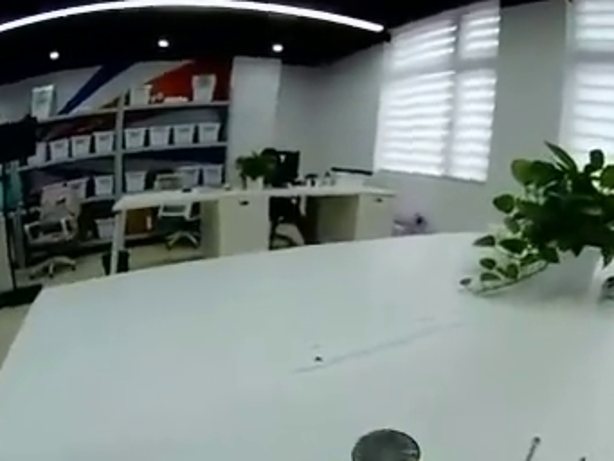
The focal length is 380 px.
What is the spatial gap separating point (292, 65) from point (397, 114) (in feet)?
7.363

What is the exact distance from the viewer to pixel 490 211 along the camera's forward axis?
2879mm

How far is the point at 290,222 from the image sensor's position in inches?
161.53

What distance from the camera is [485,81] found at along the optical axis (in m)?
2.939

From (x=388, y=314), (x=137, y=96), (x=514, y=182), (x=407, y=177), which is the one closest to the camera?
(x=388, y=314)

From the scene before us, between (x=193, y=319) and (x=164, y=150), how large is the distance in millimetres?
4660

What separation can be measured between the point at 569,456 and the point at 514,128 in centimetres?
294.4

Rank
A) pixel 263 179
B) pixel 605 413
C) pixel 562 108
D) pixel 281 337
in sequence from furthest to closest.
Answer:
pixel 263 179, pixel 562 108, pixel 281 337, pixel 605 413

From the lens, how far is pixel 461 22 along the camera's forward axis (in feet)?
10.287

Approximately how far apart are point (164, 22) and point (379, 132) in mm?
3301

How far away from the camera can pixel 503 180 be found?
9.062ft

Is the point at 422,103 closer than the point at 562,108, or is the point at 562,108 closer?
the point at 562,108

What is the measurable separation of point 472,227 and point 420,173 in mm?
889

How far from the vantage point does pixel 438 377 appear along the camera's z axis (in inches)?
16.99

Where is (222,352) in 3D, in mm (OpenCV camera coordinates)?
(-123, 164, 507)

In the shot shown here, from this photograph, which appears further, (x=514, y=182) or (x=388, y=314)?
(x=514, y=182)

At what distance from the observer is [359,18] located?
12.441 ft

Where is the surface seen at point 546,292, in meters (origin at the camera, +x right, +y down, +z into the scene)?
(0.553, 0.126, 0.752)

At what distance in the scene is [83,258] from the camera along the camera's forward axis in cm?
411.5

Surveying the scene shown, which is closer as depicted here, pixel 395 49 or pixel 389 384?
pixel 389 384

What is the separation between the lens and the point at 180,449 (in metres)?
0.312

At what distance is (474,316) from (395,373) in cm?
26.3

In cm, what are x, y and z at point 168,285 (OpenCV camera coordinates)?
(-30.9, 10.7, 79.9)
